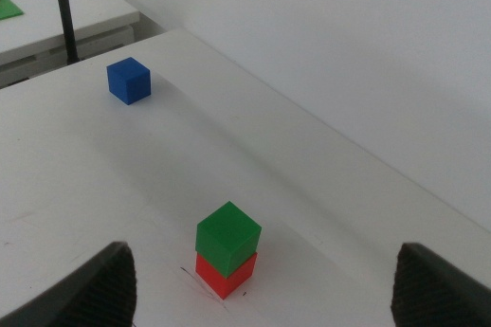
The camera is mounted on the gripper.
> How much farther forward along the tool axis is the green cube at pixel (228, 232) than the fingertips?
That'd be 28.9 centimeters.
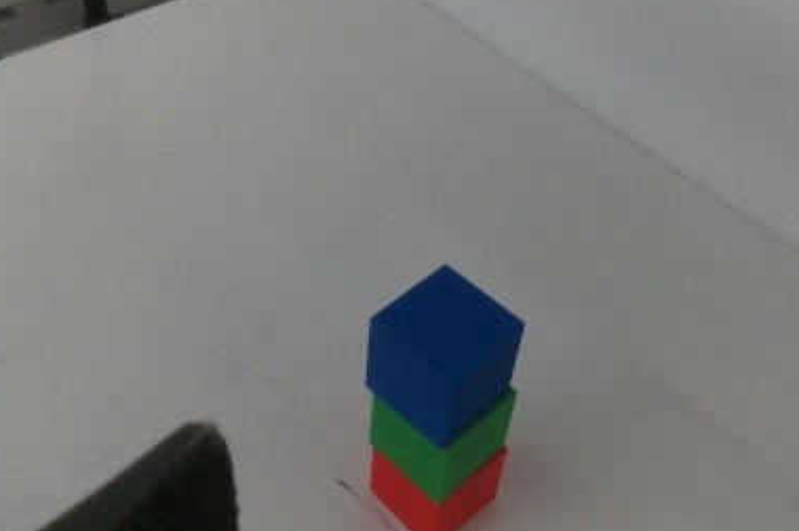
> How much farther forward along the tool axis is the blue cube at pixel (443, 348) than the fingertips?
That'd be 26.6 centimeters.
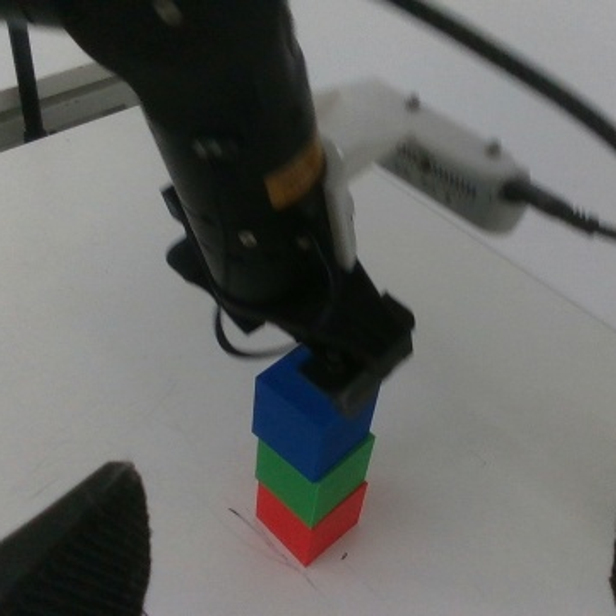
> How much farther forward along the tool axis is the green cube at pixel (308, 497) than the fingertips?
That'd be 27.8 centimeters.
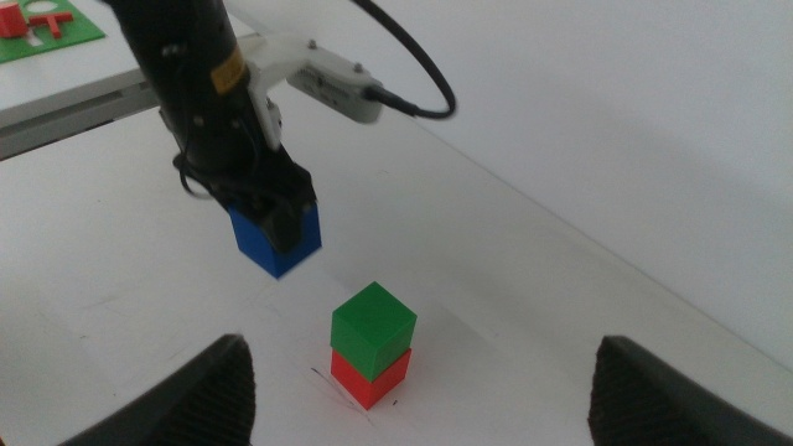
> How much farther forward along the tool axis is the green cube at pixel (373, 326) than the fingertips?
That'd be 28.5 centimeters.
